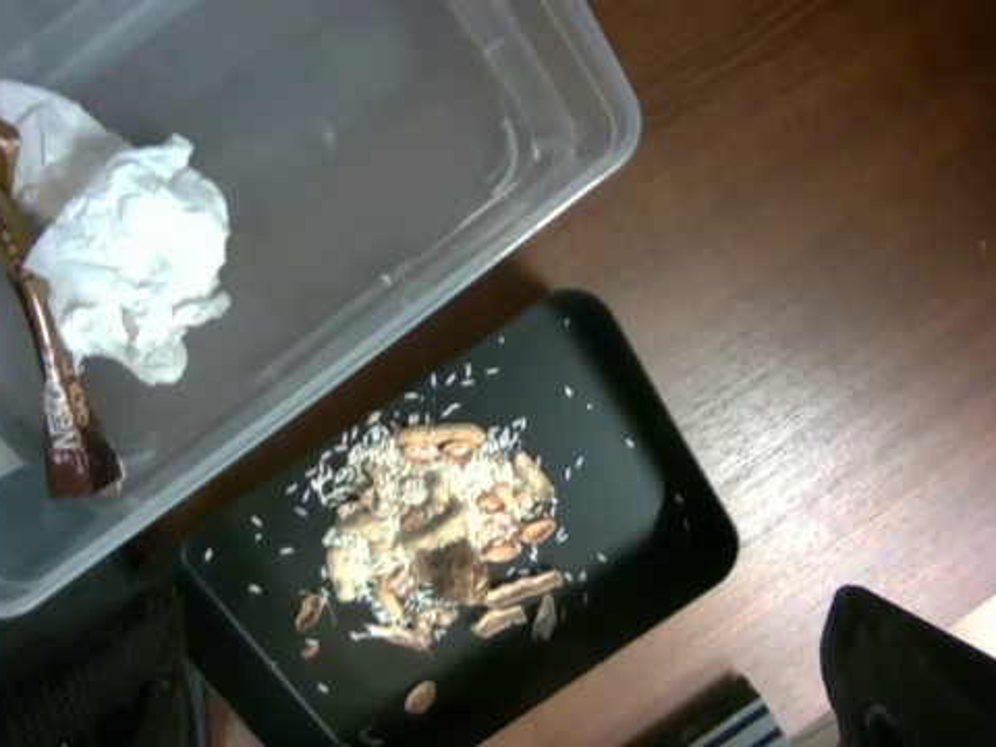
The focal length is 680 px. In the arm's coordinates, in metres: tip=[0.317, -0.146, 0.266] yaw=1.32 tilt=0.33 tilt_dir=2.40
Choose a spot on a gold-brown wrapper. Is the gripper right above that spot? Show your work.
Gold-brown wrapper: at (48, 355)
Going straight down, the gripper lands at: (420, 364)
Gap right in the image ≈ -0.162 m
Gap up in the image ≈ 0.013 m
Image right, in the arm's axes = (cos(yaw), sin(yaw)) = (cos(1.32), sin(1.32)) = (0.248, 0.969)
Image up, in the arm's axes = (-sin(yaw), cos(yaw)) = (-0.969, 0.248)
Move = gap right · image right + gap up · image up = -0.162 · (0.248, 0.969) + 0.013 · (-0.969, 0.248) = (-0.053, -0.154) m
New position = tip + move = (0.317, -0.146) + (-0.053, -0.154) = (0.264, -0.300) m
Length of the move = √((-0.053)² + (-0.154)²) = 0.163 m
Lined up (within 0.02 m)? 0.163 ≥ 0.02, so no
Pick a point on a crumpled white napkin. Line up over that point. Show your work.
Crumpled white napkin: at (131, 229)
Going straight down, the gripper lands at: (420, 364)
Gap right in the image ≈ -0.121 m
Gap up in the image ≈ 0.067 m
Image right, in the arm's axes = (cos(yaw), sin(yaw)) = (cos(1.32), sin(1.32)) = (0.248, 0.969)
Image up, in the arm's axes = (-sin(yaw), cos(yaw)) = (-0.969, 0.248)
Move = gap right · image right + gap up · image up = -0.121 · (0.248, 0.969) + 0.067 · (-0.969, 0.248) = (-0.095, -0.101) m
New position = tip + move = (0.317, -0.146) + (-0.095, -0.101) = (0.222, -0.247) m
Length of the move = √((-0.095)² + (-0.101)²) = 0.139 m
Lined up before moving (within 0.02 m)? 0.139 ≥ 0.02, so no
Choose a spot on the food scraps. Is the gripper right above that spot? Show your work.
Food scraps: at (432, 544)
Going straight down, the gripper lands at: (420, 364)
Gap right in the image ≈ 0.005 m
Gap up in the image ≈ -0.101 m
Image right, in the arm's axes = (cos(yaw), sin(yaw)) = (cos(1.32), sin(1.32)) = (0.248, 0.969)
Image up, in the arm's axes = (-sin(yaw), cos(yaw)) = (-0.969, 0.248)
Move = gap right · image right + gap up · image up = 0.005 · (0.248, 0.969) + (-0.101) · (-0.969, 0.248) = (0.099, -0.020) m
New position = tip + move = (0.317, -0.146) + (0.099, -0.020) = (0.416, -0.166) m
Length of the move = √(0.099² + (-0.020)²) = 0.101 m
Lined up (within 0.02 m)? 0.101 ≥ 0.02, so no
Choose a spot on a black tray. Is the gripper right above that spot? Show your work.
Black tray: at (658, 509)
Going straight down, the gripper lands at: (420, 364)
Gap right in the image ≈ 0.139 m
Gap up in the image ≈ -0.088 m
Image right, in the arm's axes = (cos(yaw), sin(yaw)) = (cos(1.32), sin(1.32)) = (0.248, 0.969)
Image up, in the arm's axes = (-sin(yaw), cos(yaw)) = (-0.969, 0.248)
Move = gap right · image right + gap up · image up = 0.139 · (0.248, 0.969) + (-0.088) · (-0.969, 0.248) = (0.120, 0.113) m
New position = tip + move = (0.317, -0.146) + (0.120, 0.113) = (0.437, -0.033) m
Length of the move = √(0.120² + 0.113²) = 0.165 m
Lined up (within 0.02 m)? 0.165 ≥ 0.02, so no
